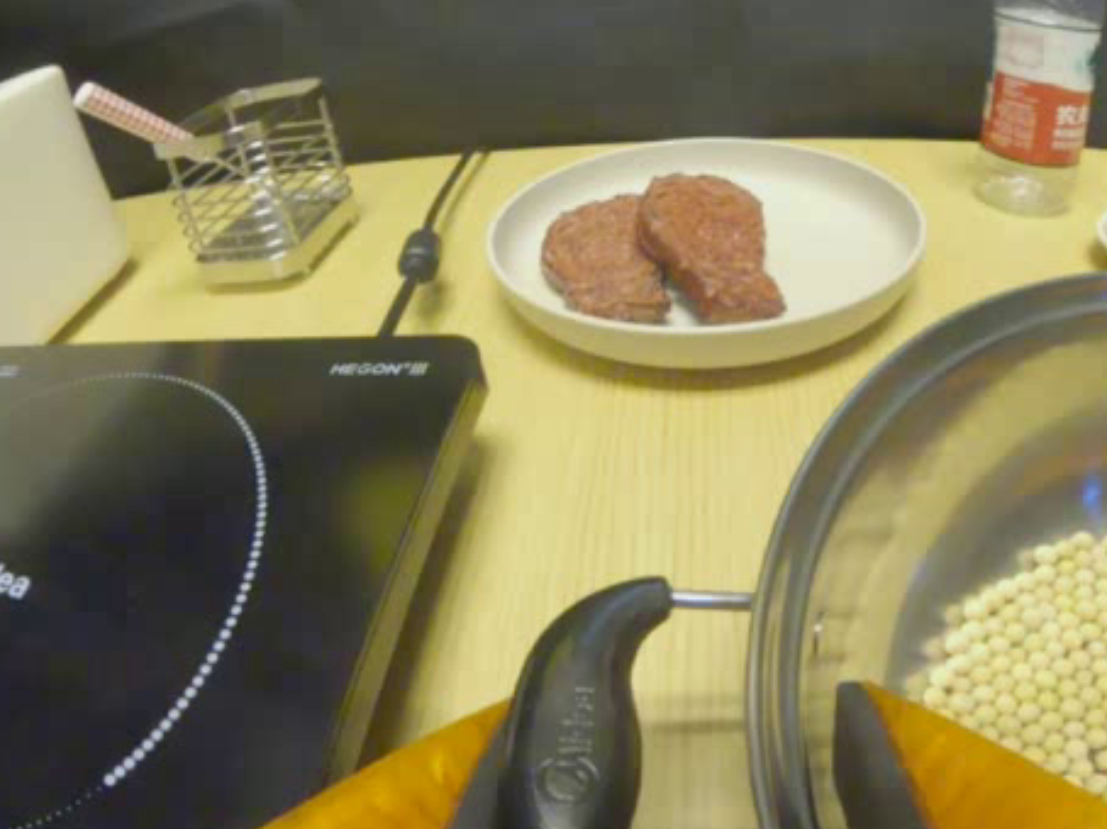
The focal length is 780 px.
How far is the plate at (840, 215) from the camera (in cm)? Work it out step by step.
Actual size ≈ 21.2 cm
Edges: (488, 253), (920, 253)
Size in pixels = 920 - 488 = 432 px
Distance = focal length × actual size / size in pixels = 780 × 21.2 / 432 = 38.3 cm
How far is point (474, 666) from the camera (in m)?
0.21
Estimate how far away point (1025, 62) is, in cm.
35.5
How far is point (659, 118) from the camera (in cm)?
53.3
